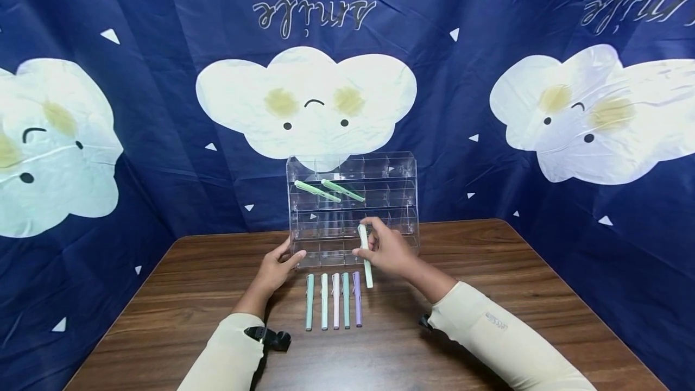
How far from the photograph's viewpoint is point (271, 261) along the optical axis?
56.2 cm

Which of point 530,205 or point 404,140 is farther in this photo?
point 530,205

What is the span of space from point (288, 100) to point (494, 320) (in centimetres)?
60.0

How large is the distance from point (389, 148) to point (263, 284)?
44.6 cm

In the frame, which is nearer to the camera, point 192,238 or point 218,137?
point 218,137

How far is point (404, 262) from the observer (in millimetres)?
444

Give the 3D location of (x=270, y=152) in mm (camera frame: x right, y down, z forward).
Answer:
(-210, -115, 624)

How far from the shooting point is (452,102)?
1.946ft

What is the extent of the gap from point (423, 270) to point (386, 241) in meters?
0.085

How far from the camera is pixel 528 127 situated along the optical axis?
651 millimetres

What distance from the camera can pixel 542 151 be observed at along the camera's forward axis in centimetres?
64.6

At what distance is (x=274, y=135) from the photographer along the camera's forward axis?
0.606 meters

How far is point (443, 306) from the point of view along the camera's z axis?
41.2 centimetres

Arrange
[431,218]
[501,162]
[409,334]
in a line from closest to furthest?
[409,334]
[501,162]
[431,218]

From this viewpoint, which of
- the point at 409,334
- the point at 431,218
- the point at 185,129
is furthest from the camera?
the point at 431,218

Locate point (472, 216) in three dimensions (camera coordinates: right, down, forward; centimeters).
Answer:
(37.2, 7.5, 81.5)

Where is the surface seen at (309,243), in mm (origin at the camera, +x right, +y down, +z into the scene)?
(-133, 154, 726)

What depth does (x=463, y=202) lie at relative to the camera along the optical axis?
2.549 feet

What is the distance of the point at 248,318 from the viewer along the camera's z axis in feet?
1.498

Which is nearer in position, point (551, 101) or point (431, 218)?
point (551, 101)

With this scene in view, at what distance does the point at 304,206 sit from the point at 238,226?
21.1cm

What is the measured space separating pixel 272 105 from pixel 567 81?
0.642 m

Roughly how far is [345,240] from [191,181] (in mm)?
432
